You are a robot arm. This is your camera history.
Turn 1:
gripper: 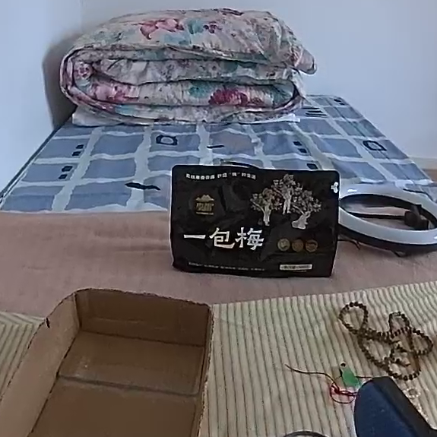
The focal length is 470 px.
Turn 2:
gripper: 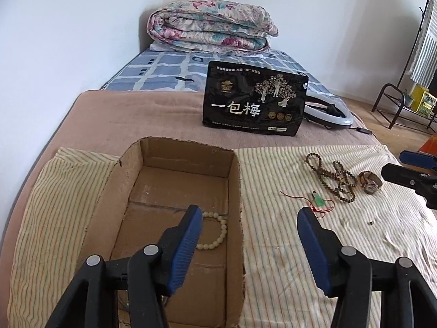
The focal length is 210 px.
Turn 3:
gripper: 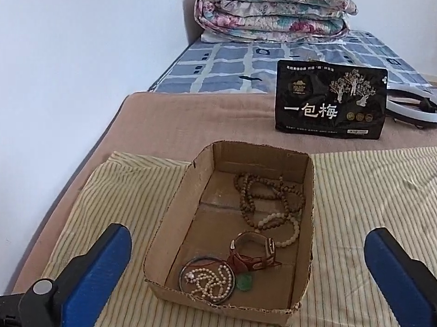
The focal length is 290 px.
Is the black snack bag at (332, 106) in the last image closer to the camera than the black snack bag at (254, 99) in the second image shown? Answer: nope
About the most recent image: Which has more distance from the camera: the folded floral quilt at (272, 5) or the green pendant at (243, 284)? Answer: the folded floral quilt
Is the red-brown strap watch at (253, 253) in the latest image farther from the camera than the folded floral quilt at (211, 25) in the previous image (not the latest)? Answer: nope
